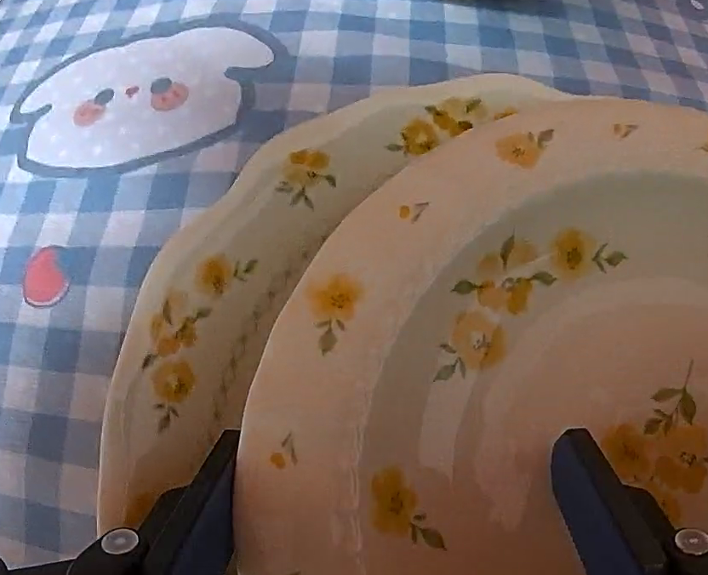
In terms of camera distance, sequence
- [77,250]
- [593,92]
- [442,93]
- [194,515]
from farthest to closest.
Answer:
[593,92] > [77,250] > [442,93] > [194,515]

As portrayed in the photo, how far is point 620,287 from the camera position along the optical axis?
0.130 m

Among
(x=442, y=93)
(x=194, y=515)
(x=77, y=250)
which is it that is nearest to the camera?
(x=194, y=515)

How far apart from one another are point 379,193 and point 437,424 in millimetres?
56

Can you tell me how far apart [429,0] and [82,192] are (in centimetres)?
16.9

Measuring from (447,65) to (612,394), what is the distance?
14.1 cm

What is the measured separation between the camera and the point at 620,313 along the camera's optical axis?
128 millimetres

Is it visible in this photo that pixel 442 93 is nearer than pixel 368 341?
No

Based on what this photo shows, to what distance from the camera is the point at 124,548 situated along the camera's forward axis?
0.242ft

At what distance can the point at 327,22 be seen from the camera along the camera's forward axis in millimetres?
206

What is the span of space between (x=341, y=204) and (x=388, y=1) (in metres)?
0.133

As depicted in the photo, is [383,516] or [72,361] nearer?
[383,516]

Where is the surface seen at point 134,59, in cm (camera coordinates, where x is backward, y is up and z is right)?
(-20.2, 10.1, -9.9)

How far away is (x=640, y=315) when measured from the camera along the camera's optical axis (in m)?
0.128

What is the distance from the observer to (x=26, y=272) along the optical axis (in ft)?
0.540

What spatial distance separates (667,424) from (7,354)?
209 mm

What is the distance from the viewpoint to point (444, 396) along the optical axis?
4.64 inches

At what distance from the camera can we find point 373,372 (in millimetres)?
109

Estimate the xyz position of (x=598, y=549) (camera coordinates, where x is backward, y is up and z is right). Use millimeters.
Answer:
(-80, -49, 44)

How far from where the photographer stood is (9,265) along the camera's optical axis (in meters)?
0.166

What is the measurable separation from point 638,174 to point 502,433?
0.077m

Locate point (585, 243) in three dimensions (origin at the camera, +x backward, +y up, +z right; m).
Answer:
(-0.127, 0.012, 0.060)

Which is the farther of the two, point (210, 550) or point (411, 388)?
point (411, 388)
